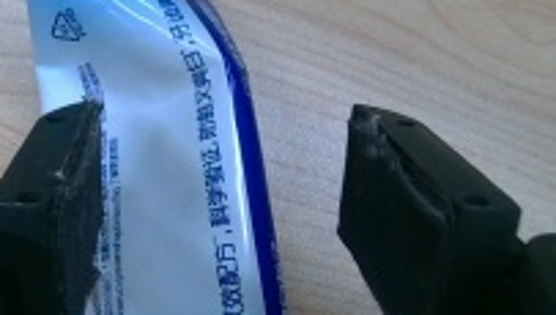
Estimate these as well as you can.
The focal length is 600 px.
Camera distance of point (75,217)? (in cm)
7.7 centimetres
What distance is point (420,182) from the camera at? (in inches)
3.3 inches
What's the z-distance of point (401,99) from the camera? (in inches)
6.2 inches
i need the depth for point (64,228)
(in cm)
7.2 centimetres
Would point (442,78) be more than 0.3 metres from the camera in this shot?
No
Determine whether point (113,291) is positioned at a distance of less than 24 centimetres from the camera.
Yes
